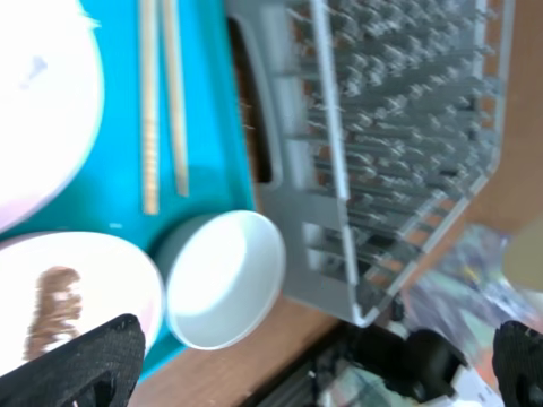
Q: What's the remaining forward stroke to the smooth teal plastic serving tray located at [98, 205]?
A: The smooth teal plastic serving tray located at [98, 205]: 15.8 cm.
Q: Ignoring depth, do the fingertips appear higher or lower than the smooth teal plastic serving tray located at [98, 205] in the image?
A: The fingertips are lower in the image.
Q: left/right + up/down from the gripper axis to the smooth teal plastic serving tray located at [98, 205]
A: Aligning the claw with the smooth teal plastic serving tray located at [98, 205] in the end effector's frame takes 15.5 cm left and 4.1 cm down.
